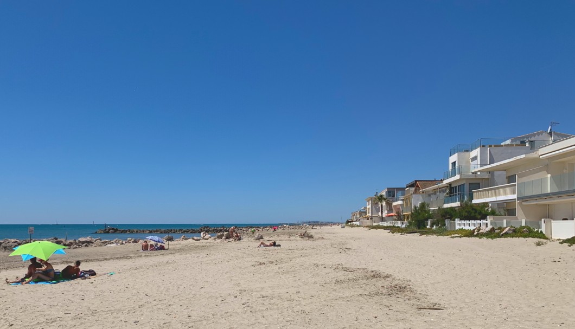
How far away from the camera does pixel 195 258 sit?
2023cm

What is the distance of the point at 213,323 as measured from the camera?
789cm

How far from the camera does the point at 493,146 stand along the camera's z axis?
134ft

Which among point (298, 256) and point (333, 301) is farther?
point (298, 256)

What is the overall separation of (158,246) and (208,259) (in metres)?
12.5

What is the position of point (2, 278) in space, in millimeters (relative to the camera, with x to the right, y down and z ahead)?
(-10375, 4174, 15312)

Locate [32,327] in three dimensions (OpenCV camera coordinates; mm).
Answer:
(-4886, 3116, 8039)

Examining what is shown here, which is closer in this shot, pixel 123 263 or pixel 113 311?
pixel 113 311

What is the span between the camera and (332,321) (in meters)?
7.99

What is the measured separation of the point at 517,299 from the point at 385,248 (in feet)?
44.9

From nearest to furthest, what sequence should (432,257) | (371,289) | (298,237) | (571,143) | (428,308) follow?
(428,308) < (371,289) < (432,257) < (571,143) < (298,237)

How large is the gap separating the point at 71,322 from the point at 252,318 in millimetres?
3558

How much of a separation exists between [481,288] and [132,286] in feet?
31.6

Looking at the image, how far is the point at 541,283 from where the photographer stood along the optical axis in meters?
11.0

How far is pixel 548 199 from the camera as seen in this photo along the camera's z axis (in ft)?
82.0

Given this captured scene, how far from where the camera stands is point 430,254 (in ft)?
60.5

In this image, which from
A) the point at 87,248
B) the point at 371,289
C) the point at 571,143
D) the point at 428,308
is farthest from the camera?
the point at 87,248

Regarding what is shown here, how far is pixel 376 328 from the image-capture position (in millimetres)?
7434

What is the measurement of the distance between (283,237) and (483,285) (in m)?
34.7

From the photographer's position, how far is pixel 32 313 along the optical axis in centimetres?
914

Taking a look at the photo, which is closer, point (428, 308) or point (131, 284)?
point (428, 308)

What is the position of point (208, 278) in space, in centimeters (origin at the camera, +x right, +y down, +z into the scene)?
(-250, 361, 1332)

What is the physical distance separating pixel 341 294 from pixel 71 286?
8.07 metres
